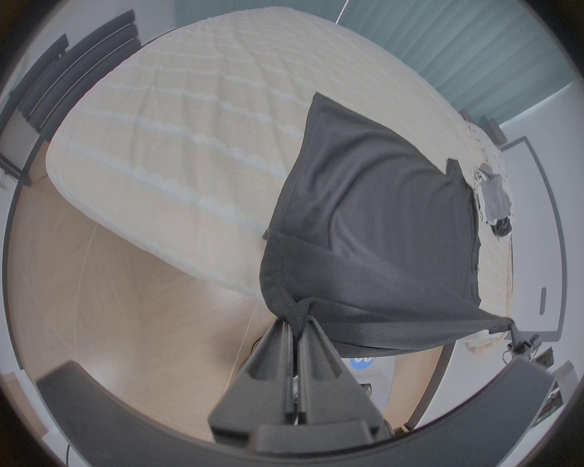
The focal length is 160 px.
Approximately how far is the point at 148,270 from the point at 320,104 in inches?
29.05

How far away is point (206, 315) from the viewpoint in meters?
0.507

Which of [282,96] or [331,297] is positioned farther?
[282,96]

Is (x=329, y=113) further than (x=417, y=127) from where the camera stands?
No

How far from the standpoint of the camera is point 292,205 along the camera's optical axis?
0.614 feet

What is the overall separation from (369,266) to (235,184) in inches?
7.89

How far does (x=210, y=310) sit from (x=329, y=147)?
2.001 feet

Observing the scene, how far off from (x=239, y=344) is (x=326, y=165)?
0.637 meters

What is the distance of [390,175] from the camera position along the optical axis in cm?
24.7

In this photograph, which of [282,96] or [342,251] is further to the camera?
[282,96]

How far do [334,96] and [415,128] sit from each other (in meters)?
0.265

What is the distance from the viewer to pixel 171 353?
43.4 centimetres

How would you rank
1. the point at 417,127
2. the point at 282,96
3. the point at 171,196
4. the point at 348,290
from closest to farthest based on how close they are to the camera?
1. the point at 171,196
2. the point at 348,290
3. the point at 282,96
4. the point at 417,127

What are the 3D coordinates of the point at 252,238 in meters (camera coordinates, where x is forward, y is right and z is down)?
(0.176, -0.044, 0.005)

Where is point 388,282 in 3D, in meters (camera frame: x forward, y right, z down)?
(0.207, 0.138, 0.070)

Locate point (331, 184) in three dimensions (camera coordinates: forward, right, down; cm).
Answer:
(20.7, 5.2, -6.4)

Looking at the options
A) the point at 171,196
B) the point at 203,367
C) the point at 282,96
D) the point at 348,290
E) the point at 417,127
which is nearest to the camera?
the point at 171,196

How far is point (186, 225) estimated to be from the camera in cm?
15.9

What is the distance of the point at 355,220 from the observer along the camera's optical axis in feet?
0.676

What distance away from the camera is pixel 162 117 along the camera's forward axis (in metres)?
0.166

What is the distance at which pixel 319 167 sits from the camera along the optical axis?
20.7 cm

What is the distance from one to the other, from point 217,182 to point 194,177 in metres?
0.028

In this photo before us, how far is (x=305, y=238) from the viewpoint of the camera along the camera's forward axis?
7.31 inches
